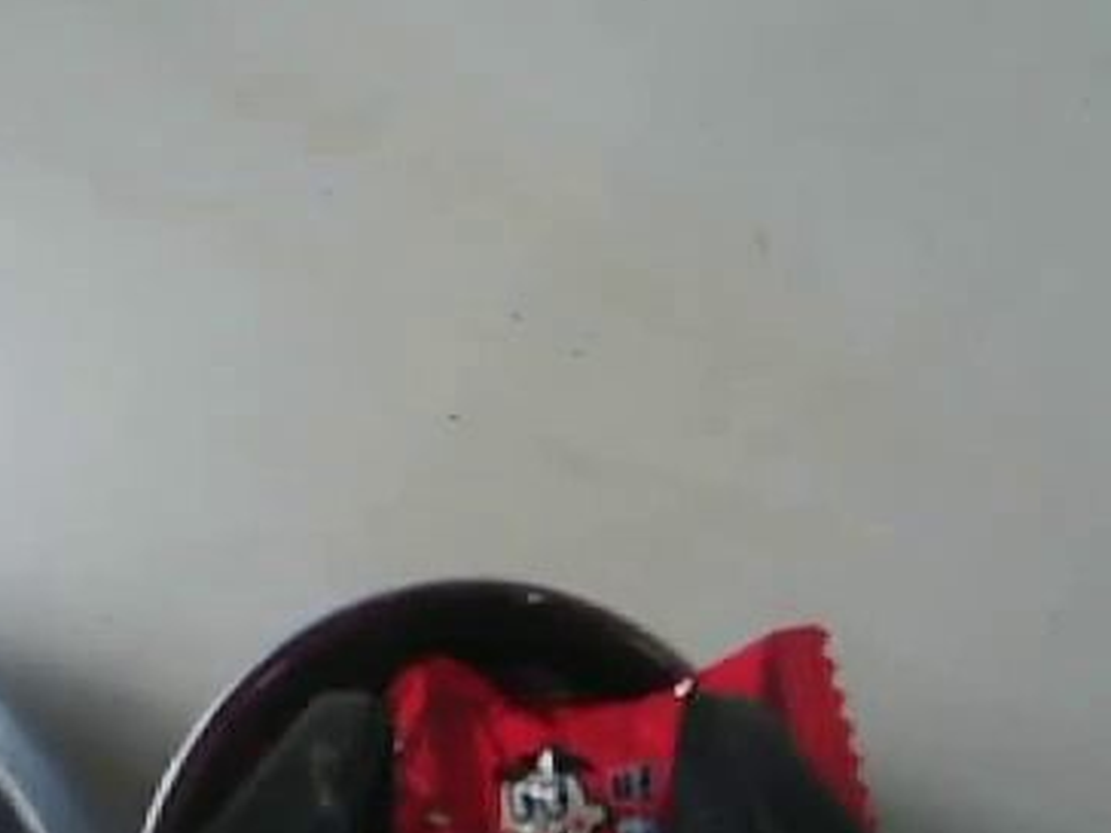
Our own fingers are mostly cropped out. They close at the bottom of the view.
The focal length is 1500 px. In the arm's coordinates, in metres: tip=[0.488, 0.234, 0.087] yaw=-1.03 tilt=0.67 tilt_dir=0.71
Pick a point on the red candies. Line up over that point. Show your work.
Red candies: pixel (557, 828)
Where the gripper would land: (554, 807)
Gap right in the image ≈ 0.000 m
Gap up in the image ≈ -0.001 m
Image right, in the arm's axes = (cos(yaw), sin(yaw)) = (cos(-1.03), sin(-1.03)) = (0.515, -0.857)
Image up, in the arm's axes = (-sin(yaw), cos(yaw)) = (0.857, 0.515)
Move = gap right × image right + gap up × image up = 0.000 × (0.515, -0.857) + (-0.001) × (0.857, 0.515) = (-0.001, -0.001) m
New position = tip + move = (0.488, 0.234) + (-0.001, -0.001) = (0.487, 0.233) m
Distance to move = √((-0.001)² + (-0.001)²) = 0.001 m
Already lined up (within 0.02 m)? 0.001 < 0.02, so yes
